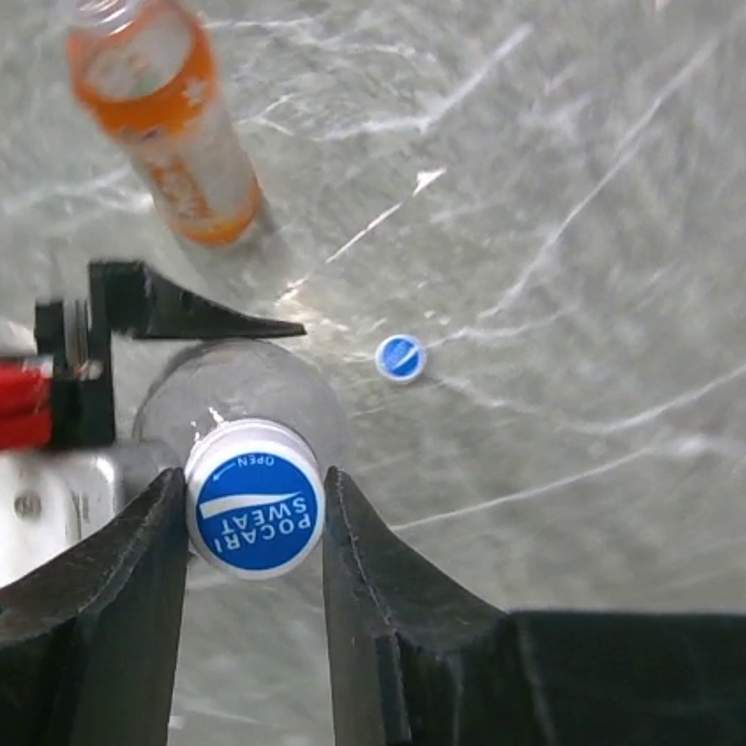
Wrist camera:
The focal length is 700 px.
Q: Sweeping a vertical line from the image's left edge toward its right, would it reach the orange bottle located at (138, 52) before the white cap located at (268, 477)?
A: yes
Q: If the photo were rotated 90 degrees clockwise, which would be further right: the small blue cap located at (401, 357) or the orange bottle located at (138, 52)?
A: the orange bottle
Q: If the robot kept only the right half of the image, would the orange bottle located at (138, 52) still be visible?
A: no
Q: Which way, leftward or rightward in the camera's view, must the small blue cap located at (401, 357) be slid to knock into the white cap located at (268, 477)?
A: leftward
